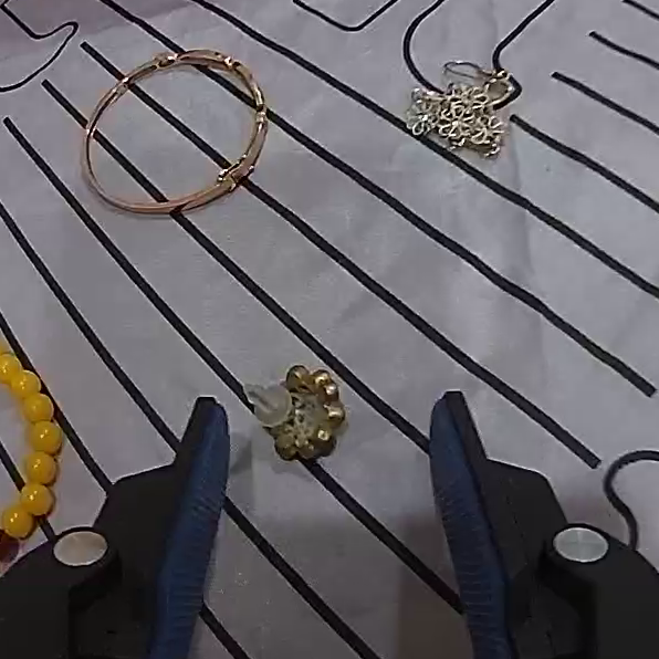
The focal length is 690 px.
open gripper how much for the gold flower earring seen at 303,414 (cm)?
1.7 cm
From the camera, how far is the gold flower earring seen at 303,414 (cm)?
13.5 cm
